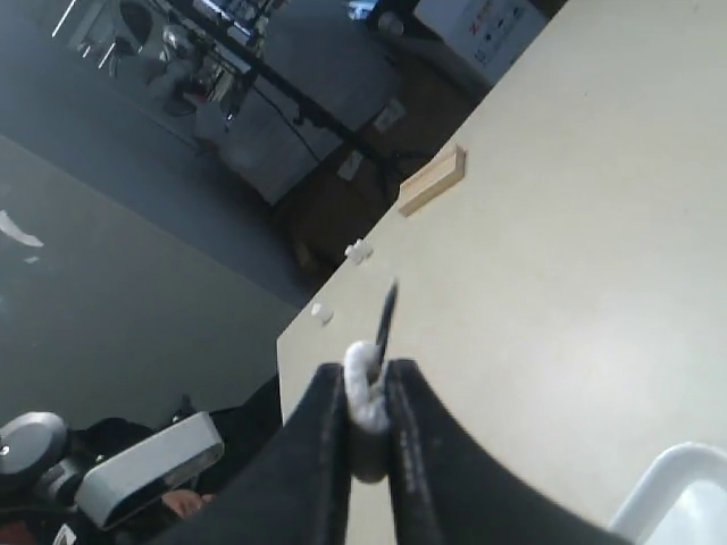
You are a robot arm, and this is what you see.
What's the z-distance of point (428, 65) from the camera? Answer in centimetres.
Somewhere near 164.3 cm.
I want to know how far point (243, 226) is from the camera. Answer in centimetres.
Roughly 176.9 cm.
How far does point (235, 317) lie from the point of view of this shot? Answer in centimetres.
Approximately 155.8 cm.
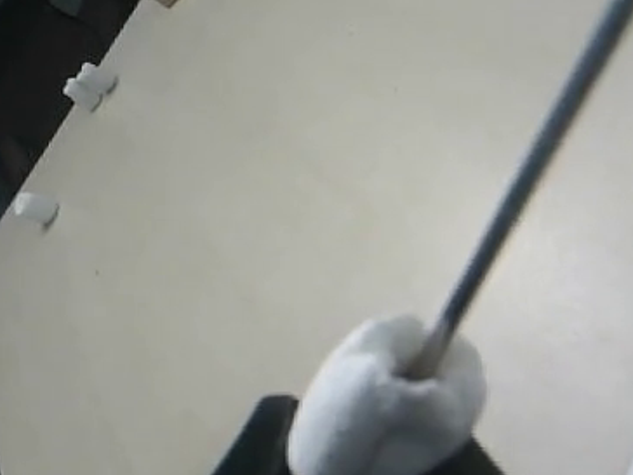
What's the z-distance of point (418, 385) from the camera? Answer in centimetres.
Somewhere near 9.3 cm.
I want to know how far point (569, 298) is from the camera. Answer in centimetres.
Roughly 29.0 cm.
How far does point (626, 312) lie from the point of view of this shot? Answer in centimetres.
Approximately 27.2 cm.
